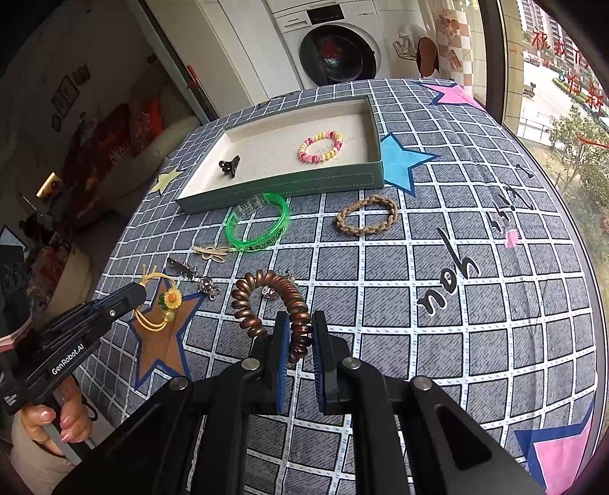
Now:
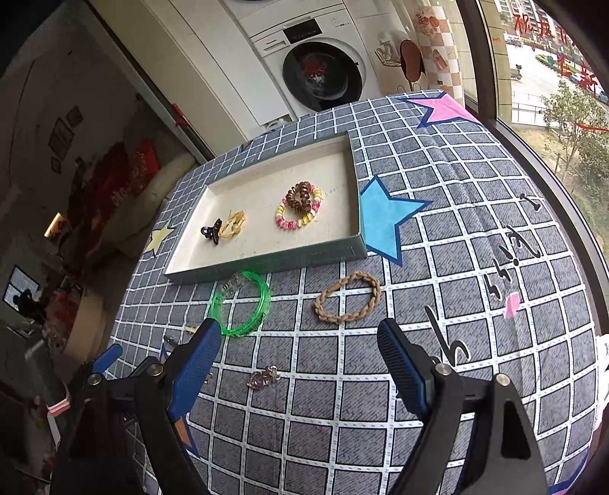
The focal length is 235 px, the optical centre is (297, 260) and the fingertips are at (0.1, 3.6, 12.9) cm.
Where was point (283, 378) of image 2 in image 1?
[301, 286]
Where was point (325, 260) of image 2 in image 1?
[345, 186]
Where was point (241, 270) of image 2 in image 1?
[261, 192]
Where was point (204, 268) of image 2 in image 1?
[223, 189]
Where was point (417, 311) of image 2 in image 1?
[430, 230]
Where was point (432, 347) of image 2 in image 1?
[446, 261]
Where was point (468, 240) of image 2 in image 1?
[471, 186]
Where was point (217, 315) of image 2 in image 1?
[231, 234]
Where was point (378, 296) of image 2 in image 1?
[396, 216]
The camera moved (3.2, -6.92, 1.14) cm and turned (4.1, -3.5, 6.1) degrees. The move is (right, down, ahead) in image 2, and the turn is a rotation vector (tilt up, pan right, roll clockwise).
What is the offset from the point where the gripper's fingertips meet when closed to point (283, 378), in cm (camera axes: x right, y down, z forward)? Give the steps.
In image 1: (301, 286)
Lens distortion: too large to triangulate
Depth ≈ 19.1 cm
Right of the camera ≈ -1.3 cm
Down from the camera ≈ 10.6 cm
Offset = (right, down, depth) − fingertips = (-1.3, 10.6, 19.1) − (0.1, 3.6, 12.9) = (-1.4, 7.0, 6.2) cm
Between the fingers? no
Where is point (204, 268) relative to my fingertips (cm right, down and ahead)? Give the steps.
In image 1: (223, 189)
Lens distortion: too large to triangulate
Depth ≈ 27.3 cm
Right of the camera ≈ -11.4 cm
Down from the camera ≈ 1.1 cm
Offset = (right, down, depth) − fingertips = (-11.4, 1.1, 27.3) − (0.1, 3.6, 12.9) = (-11.5, -2.5, 14.4) cm
Between the fingers? no
